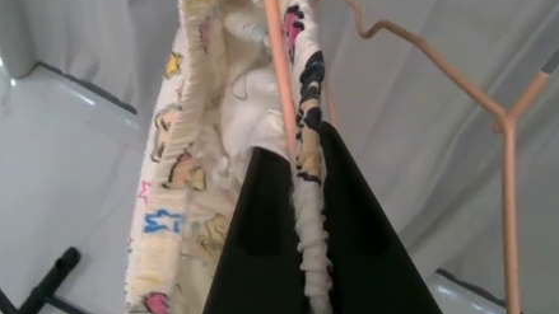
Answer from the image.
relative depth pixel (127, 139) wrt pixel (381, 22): 472 mm
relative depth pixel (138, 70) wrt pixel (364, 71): 228 mm
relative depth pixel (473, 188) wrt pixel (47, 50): -386 mm
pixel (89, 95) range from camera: 1376 mm
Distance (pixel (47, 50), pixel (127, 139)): 429 mm
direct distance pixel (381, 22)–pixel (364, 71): 133 mm
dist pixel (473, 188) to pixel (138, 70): 937 mm
